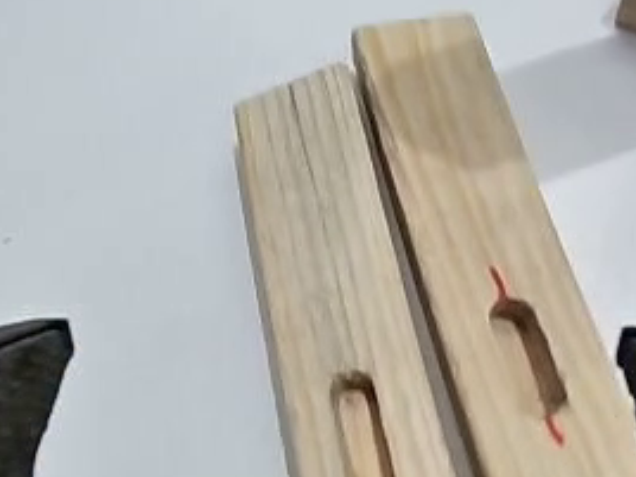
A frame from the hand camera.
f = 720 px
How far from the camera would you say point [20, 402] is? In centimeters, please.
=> 8.5 cm.
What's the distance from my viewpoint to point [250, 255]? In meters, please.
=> 0.212 m.
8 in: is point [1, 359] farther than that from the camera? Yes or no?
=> No.
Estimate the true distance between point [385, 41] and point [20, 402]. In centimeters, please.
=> 16.0 cm.
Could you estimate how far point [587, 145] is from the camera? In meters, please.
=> 0.208 m.
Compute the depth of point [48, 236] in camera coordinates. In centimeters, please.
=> 22.9 cm.
